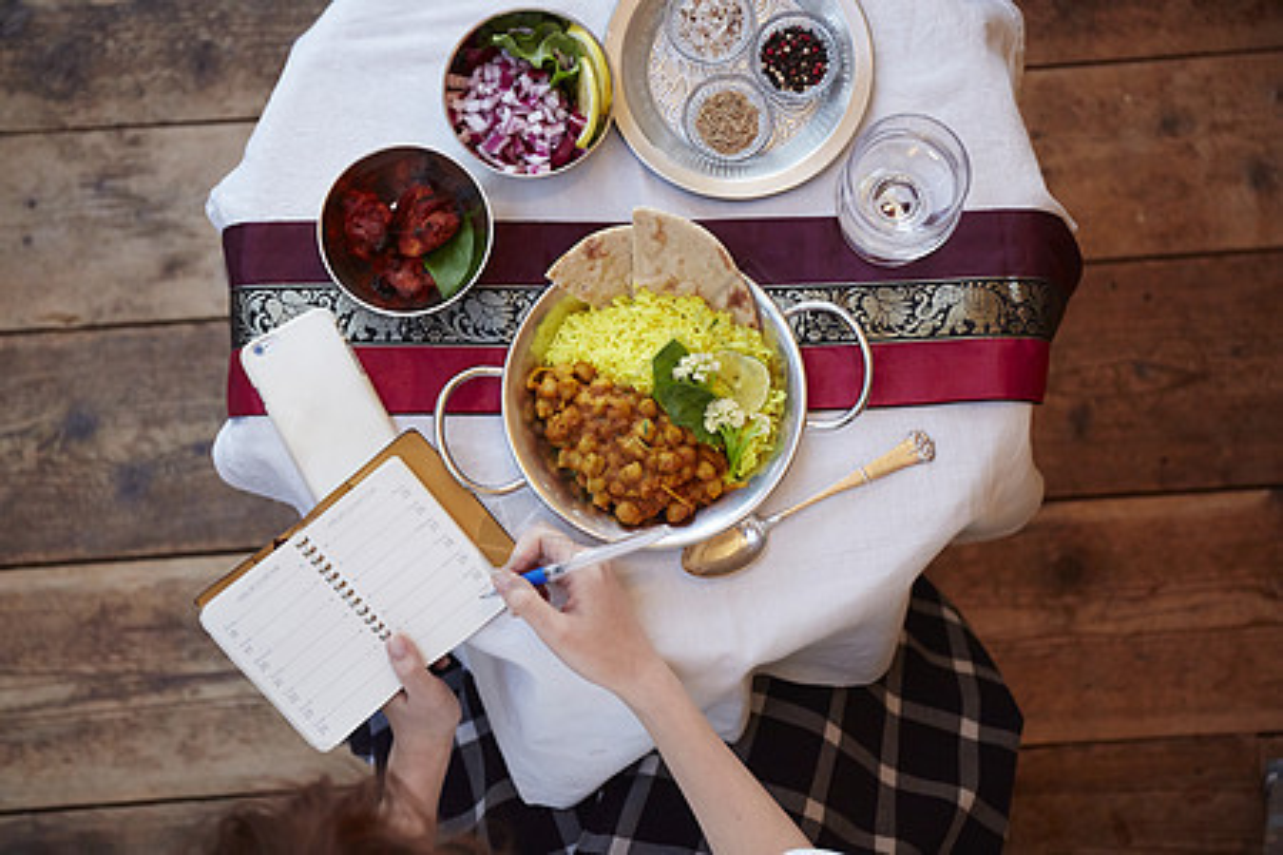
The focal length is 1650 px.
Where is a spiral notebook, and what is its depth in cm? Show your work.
Position in the image: (360, 591)
Edges: (255, 682), (469, 494)
Apparent span = sqrt((469 - 255)**2 + (682 - 494)**2) = 285 px
True span ~ 19.3 cm
Distance = focal length * true span / apparent span = 1650 * 19.3 / 285 = 111.7 cm
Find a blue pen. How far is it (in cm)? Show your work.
Position in the image: (594, 557)
Edges: (483, 594), (671, 531)
Apparent span = sqrt((671 - 483)**2 + (594 - 531)**2) = 198 px
True span ~ 13.1 cm
Distance = focal length * true span / apparent span = 1650 * 13.1 / 198 = 109.2 cm
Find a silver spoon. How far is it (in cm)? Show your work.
Position in the image: (756, 528)
Edges: (682, 568), (930, 440)
Apparent span = sqrt((930 - 682)**2 + (568 - 440)**2) = 279 px
True span ~ 18.6 cm
Distance = focal length * true span / apparent span = 1650 * 18.6 / 279 = 110.0 cm
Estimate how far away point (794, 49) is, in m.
1.13
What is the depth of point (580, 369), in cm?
110.0
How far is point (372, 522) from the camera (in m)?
1.11
